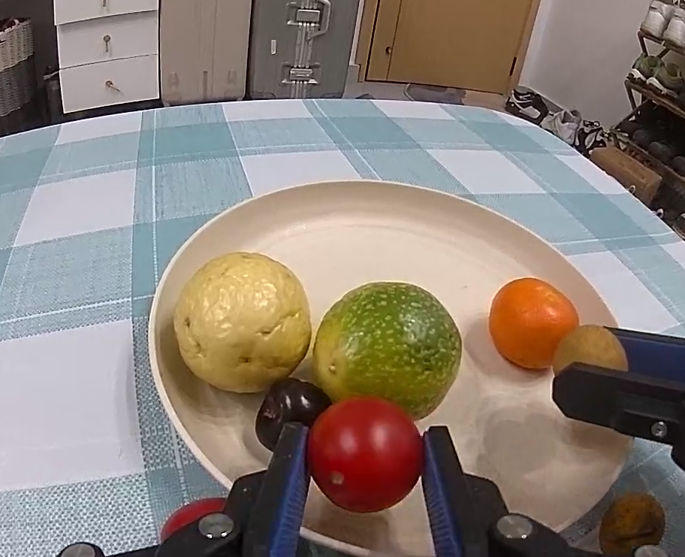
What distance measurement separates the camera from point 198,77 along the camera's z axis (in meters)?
1.38

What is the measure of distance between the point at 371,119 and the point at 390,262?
22.1cm

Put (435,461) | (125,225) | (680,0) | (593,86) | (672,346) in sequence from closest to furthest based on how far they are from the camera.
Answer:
(435,461) < (672,346) < (125,225) < (680,0) < (593,86)

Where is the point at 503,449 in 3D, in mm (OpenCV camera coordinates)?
(60, 63, 157)

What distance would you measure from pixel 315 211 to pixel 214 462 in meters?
0.15

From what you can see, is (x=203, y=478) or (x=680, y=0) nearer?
(x=203, y=478)

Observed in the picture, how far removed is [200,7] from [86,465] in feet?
4.81

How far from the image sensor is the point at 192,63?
134.1cm

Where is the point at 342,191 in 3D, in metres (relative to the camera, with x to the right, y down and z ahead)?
(0.000, -0.047, 0.244)

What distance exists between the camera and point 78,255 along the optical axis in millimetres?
218

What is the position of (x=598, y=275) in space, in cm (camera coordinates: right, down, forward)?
(16.2, -0.5, 26.2)

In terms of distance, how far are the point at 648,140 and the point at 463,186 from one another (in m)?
1.53

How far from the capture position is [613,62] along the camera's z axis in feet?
5.39

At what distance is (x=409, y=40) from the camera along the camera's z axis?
1.97 m

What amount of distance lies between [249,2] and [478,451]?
1496mm

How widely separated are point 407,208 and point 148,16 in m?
1.38

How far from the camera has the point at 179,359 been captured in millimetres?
155

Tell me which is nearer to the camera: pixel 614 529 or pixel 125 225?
pixel 614 529

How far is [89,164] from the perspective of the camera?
0.29m

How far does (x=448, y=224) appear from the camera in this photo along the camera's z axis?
0.815 feet

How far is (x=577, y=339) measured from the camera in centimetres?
14.1

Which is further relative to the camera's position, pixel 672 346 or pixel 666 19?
pixel 666 19

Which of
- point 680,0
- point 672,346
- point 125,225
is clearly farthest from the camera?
point 680,0
